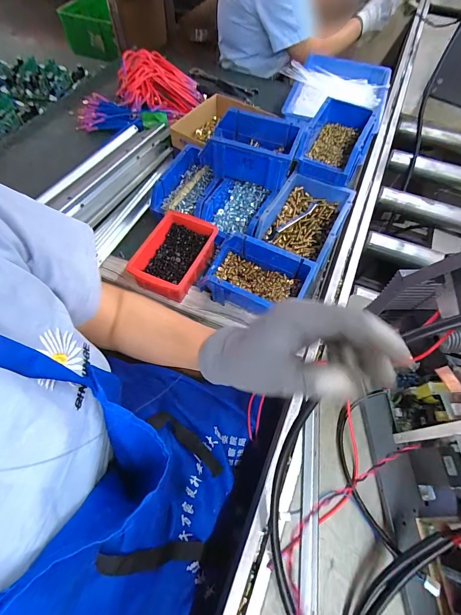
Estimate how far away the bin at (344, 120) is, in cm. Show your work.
Endpoints: (351, 104), (320, 182)
Physical size ≈ 15.3 cm
Size in the image = √((351 − 320)² + (182 − 104)²) = 84 px
Focal length ≈ 300 px
Depth = focal length × physical size ÷ size in the image = 300 × 15.3 ÷ 84 = 54.6 cm
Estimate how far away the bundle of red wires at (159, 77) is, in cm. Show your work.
Endpoints: (116, 94), (201, 94)
Physical size ≈ 20.6 cm
Size in the image = 201 − 116 = 85 px
Depth = focal length × physical size ÷ size in the image = 300 × 20.6 ÷ 85 = 72.7 cm
